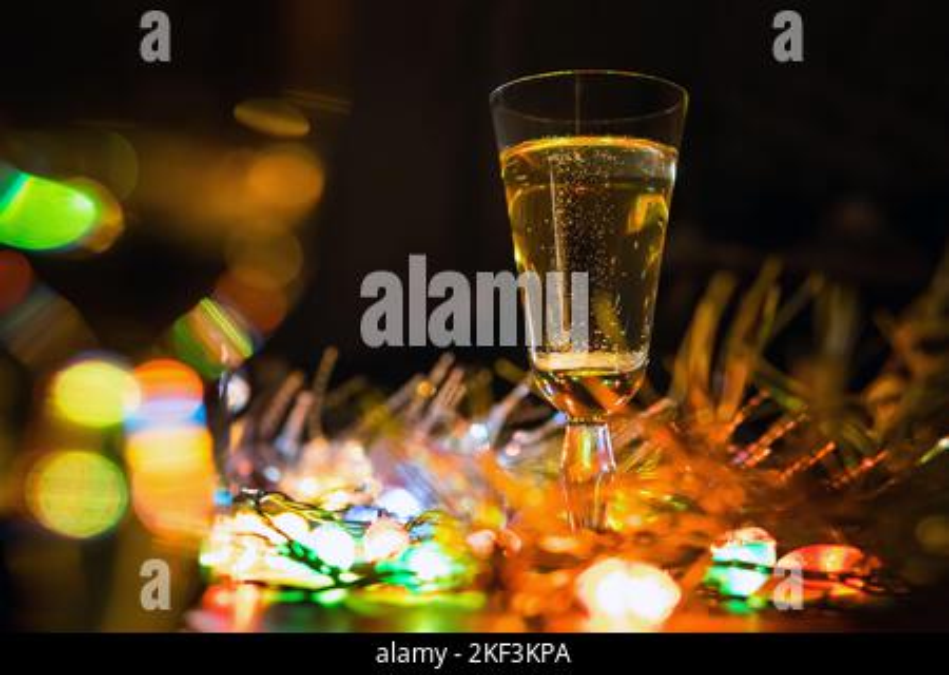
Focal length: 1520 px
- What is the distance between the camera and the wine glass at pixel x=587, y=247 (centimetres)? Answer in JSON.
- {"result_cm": 42.5}
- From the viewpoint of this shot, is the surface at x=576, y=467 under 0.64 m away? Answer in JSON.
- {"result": true}
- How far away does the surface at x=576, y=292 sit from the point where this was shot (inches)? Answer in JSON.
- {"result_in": 16.8}
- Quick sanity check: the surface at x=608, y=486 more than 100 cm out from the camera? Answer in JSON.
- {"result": false}
